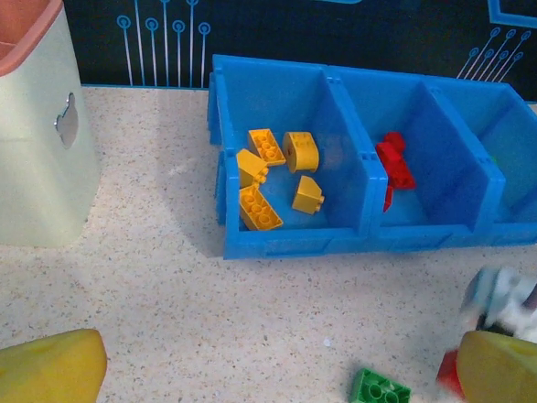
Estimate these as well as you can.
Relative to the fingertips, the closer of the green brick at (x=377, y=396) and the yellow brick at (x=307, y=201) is the green brick.
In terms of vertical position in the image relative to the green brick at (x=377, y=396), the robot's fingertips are further up.
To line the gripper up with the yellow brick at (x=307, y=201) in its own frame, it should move 3.3 cm right and 10.5 cm down.
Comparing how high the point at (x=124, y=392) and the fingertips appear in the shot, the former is lower.
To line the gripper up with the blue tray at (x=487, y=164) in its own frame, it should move 23.8 cm right and 5.6 cm down.
